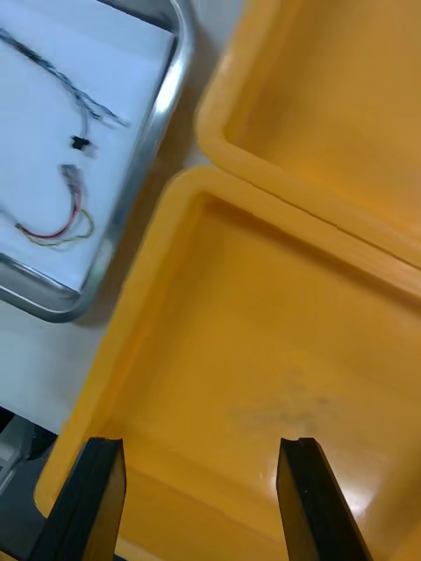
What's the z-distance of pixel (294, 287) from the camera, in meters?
0.279 m
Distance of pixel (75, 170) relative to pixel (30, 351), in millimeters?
175 mm
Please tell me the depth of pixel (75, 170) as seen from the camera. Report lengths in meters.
0.278 m
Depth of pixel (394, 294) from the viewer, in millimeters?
271 mm
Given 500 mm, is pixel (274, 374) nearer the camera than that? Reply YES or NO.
YES
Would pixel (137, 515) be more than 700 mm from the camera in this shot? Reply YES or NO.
NO
